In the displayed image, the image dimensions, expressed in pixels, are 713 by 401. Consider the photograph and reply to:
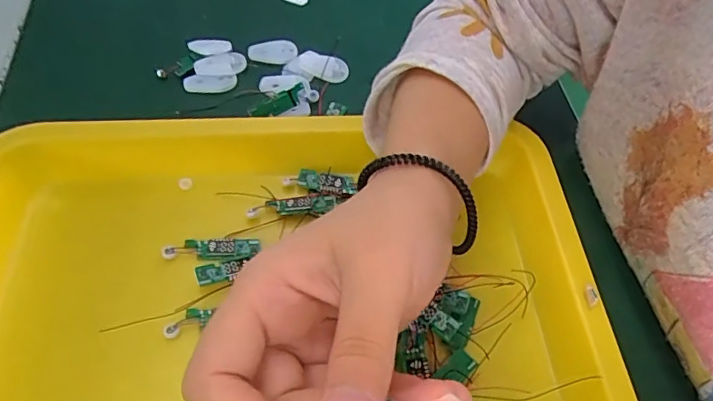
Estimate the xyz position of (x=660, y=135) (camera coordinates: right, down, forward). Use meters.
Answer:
(0.142, -0.031, 0.234)

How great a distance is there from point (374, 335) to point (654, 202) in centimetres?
17.3

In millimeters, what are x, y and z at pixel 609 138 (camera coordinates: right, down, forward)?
(143, -35, 285)

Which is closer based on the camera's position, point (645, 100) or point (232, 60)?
point (645, 100)

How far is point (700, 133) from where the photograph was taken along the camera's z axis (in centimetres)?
20.6

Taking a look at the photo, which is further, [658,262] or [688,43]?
[658,262]

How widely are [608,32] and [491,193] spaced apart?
10.7 centimetres

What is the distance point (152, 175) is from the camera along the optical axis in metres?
0.321

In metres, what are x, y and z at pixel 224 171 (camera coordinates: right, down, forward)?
(-0.082, -0.018, 0.328)

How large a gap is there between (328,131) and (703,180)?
0.659ft

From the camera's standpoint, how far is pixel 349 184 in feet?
1.052

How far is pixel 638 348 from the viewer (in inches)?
10.72

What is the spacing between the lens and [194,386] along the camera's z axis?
14.4 centimetres

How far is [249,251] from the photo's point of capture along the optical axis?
299mm

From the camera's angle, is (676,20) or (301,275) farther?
(676,20)

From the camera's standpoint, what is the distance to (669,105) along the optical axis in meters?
0.228

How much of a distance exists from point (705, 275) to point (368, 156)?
19.6 cm

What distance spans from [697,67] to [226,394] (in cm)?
21.3

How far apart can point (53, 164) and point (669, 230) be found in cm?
33.4

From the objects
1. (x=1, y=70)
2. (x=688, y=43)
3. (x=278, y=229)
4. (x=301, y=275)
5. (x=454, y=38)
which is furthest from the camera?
(x=1, y=70)

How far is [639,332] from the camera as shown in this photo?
27.8cm

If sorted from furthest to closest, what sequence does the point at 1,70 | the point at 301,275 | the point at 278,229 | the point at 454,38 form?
the point at 1,70
the point at 278,229
the point at 454,38
the point at 301,275

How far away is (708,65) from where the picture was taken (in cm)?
19.8
